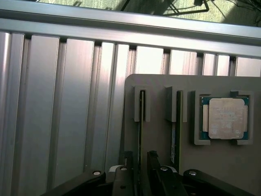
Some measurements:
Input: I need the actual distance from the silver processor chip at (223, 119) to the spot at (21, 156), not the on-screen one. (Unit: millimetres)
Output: roughly 226 millimetres
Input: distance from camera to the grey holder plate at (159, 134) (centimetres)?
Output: Somewhere near 17.8 centimetres.
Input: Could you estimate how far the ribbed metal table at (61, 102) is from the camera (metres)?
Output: Looks like 0.182 metres.
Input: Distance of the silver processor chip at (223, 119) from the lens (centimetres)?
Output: That's 16.8 centimetres.
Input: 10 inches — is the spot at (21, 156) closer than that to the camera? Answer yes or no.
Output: Yes.
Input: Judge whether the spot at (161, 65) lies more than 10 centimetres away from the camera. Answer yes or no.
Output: Yes.
